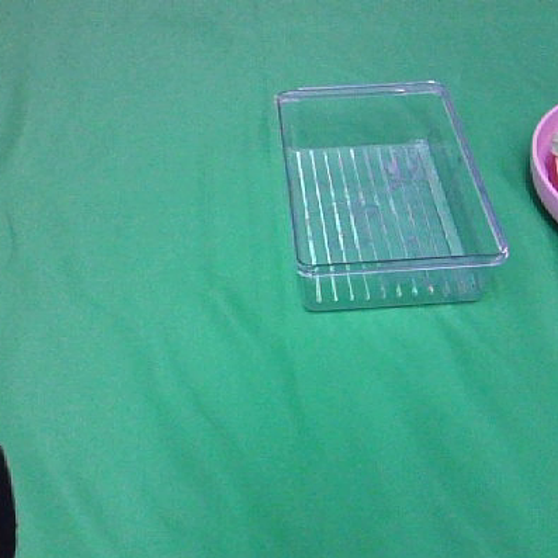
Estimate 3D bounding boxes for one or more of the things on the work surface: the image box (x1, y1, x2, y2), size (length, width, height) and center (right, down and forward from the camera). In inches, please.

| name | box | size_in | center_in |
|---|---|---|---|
| clear plastic container | [277, 82, 507, 311] | [7.6, 5.3, 1.8] | [2.9, -2.5, 19.9] |

